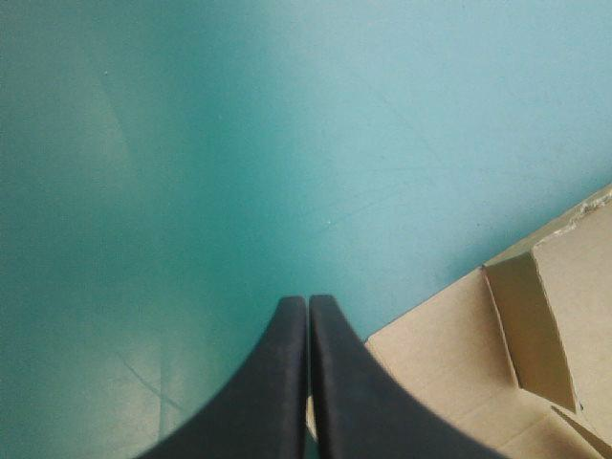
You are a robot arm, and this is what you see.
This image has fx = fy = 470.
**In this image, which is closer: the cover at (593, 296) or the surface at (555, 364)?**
surface at (555, 364)

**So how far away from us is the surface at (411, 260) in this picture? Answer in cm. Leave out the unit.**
37.2

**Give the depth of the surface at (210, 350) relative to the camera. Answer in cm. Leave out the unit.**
36.8

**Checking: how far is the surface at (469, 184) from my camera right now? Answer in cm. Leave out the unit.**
38.2

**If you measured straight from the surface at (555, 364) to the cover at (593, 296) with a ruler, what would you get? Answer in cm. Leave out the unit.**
9.0

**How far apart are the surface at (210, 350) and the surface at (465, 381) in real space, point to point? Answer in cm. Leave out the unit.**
19.1

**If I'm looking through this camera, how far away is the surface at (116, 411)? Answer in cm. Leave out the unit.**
36.3

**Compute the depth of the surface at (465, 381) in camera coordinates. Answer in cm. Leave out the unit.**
34.8

